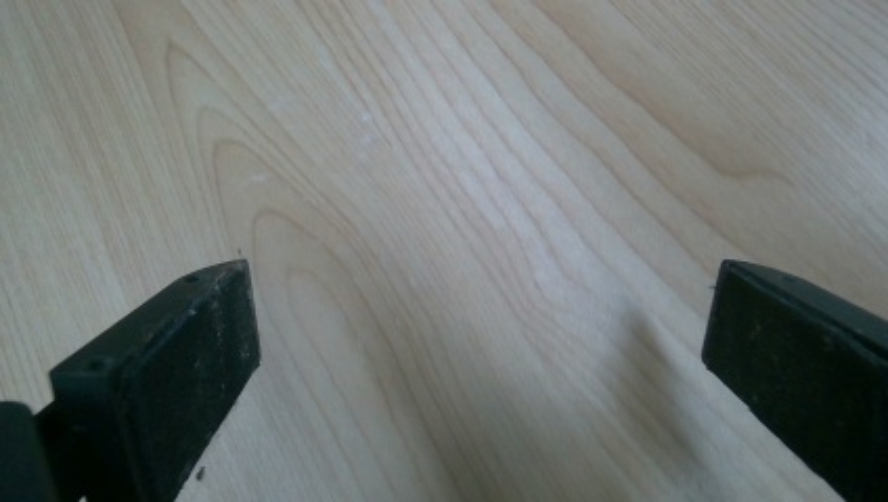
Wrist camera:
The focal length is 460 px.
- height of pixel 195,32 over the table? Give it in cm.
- 0.0 cm.
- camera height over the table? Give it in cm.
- 12.3 cm.
